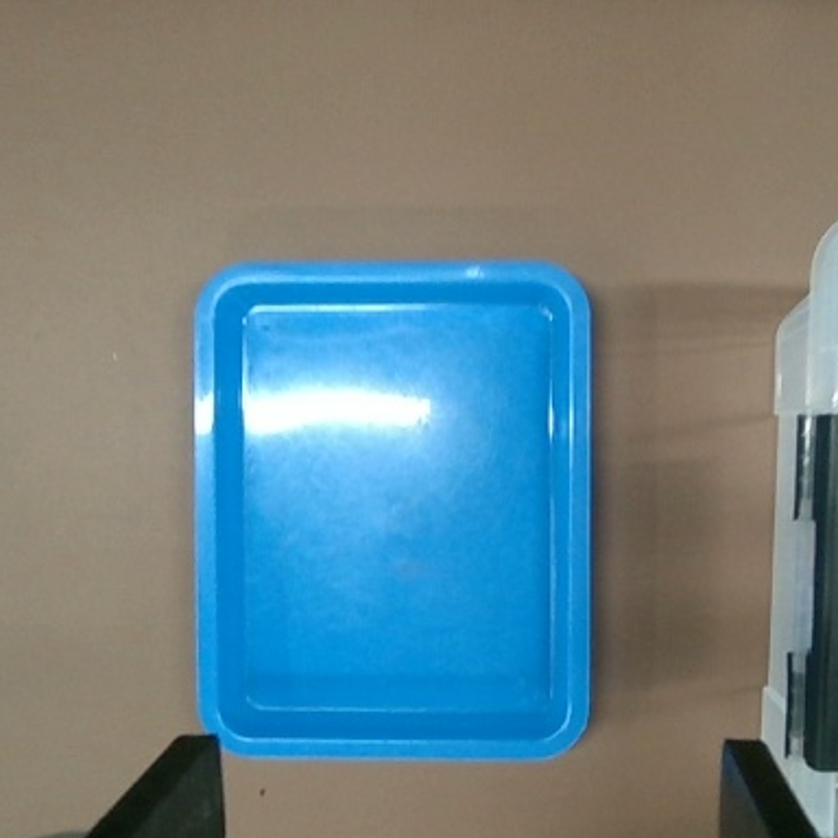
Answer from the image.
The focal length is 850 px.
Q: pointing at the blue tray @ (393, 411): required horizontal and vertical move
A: About 8.1 cm left and 6.5 cm up.
